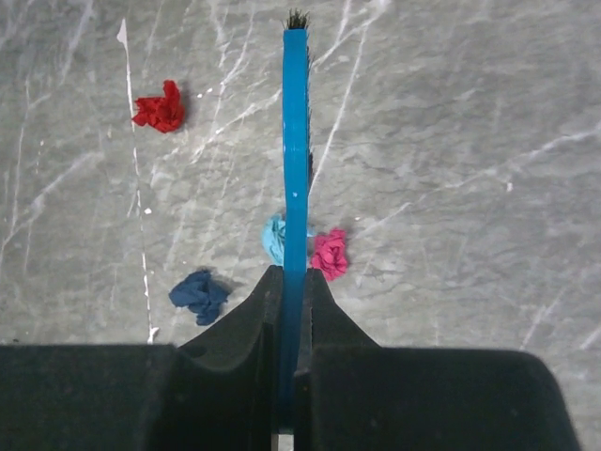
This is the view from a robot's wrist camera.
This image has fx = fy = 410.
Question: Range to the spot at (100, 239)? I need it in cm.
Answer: 41.6 centimetres.

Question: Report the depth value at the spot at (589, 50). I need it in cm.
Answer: 30.6 centimetres.

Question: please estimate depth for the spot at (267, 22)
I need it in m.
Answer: 0.347 metres.

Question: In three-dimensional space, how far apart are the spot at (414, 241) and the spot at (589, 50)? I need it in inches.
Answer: 7.9 inches.

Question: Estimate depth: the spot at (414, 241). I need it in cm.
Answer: 35.7 centimetres.

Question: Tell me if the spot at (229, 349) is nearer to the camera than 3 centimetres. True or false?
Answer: False.

